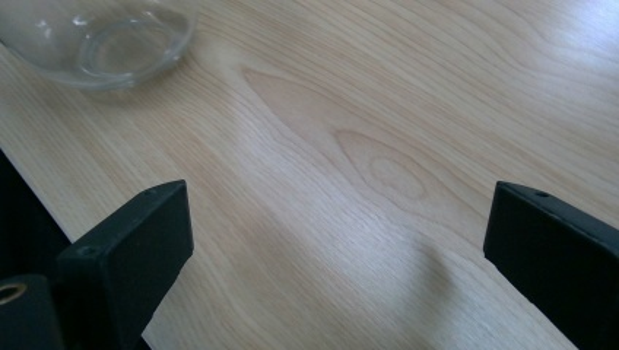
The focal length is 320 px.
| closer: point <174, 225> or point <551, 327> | point <174, 225> |
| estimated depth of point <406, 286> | 0.11 m |
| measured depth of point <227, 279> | 0.11 m |
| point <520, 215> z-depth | 0.07 m |
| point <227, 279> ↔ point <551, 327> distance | 0.11 m |
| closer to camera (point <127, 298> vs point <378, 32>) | point <127, 298> |
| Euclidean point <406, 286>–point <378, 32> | 0.13 m |
